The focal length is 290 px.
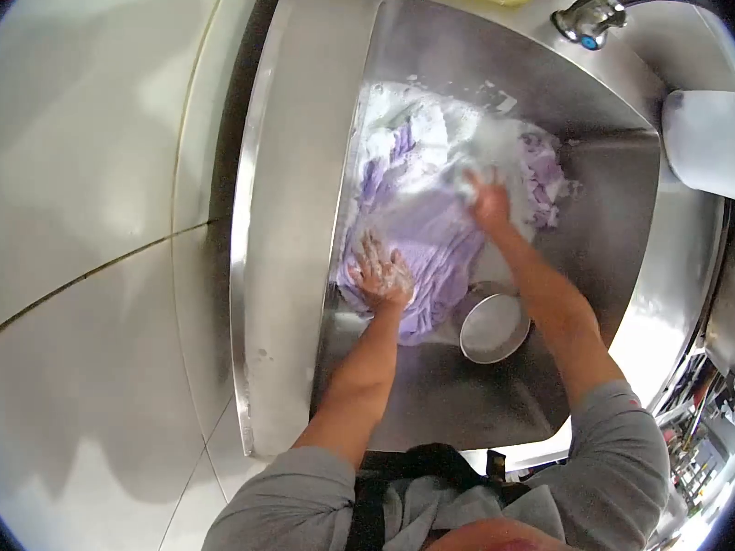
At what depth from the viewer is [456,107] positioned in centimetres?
45.7

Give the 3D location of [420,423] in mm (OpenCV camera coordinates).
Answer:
(85, 239, 409)

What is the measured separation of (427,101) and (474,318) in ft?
1.417

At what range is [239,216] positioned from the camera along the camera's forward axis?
21.9 cm

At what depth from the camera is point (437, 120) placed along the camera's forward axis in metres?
0.467

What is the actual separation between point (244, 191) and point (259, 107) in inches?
2.86

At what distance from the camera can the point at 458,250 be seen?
556 mm

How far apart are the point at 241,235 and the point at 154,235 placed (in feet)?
0.257

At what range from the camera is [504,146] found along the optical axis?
47.3 centimetres

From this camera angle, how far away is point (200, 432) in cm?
28.7

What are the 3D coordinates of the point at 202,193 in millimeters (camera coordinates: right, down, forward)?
(-161, -79, 237)

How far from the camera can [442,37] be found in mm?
361

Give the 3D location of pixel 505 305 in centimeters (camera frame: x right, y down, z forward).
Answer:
(27.4, 6.1, 51.6)

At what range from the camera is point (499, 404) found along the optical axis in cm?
44.5

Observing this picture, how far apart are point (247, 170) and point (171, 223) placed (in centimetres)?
8.2

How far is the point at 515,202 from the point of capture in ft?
1.685
